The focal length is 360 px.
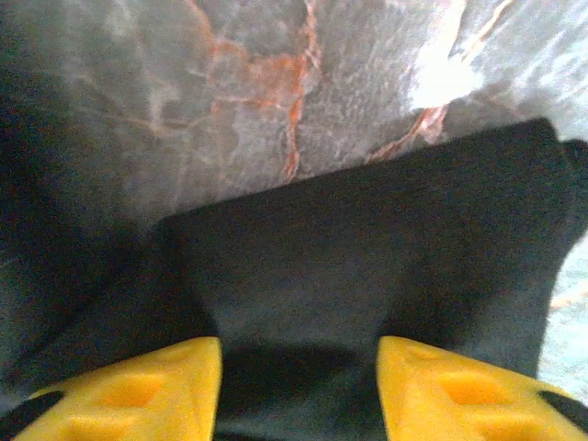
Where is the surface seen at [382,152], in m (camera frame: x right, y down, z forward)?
(0.016, -0.012, 0.067)

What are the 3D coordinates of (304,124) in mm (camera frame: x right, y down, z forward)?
(1, -16, 64)

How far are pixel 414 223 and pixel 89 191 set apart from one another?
6.7 centimetres

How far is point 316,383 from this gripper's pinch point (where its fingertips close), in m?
0.01

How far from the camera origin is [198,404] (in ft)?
0.25

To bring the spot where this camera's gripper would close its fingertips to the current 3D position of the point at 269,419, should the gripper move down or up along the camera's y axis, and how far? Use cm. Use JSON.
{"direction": "down", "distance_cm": 2.0}

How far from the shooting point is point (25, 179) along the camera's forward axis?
6.8 cm

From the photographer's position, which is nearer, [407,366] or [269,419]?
[407,366]

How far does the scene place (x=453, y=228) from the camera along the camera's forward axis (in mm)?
76

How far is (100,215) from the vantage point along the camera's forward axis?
76 mm

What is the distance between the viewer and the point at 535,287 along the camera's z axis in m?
0.08

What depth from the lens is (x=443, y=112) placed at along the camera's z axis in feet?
0.20

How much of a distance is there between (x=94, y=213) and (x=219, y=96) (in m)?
0.04

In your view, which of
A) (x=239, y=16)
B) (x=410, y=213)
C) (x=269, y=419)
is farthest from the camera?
(x=269, y=419)

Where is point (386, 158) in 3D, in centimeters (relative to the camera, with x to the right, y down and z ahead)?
(1.7, -1.1, 6.7)

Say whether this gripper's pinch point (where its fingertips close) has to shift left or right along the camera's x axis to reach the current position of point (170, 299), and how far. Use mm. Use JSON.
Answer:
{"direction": "left", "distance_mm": 29}

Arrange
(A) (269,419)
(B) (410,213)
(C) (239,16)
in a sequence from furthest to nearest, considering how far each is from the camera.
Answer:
(A) (269,419) > (B) (410,213) > (C) (239,16)

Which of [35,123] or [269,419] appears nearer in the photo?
[35,123]

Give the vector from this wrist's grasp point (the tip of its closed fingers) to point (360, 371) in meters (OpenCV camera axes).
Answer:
(0.016, 0.005, 0.000)

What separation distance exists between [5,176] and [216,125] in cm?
4.0

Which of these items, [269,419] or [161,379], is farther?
[269,419]

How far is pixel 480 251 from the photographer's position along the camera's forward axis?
77mm

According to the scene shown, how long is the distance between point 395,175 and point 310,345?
0.05 metres

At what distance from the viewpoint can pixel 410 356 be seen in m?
0.08

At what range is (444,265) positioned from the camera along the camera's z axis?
0.08 meters

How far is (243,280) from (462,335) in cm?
5.3

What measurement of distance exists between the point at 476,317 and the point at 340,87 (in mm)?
61
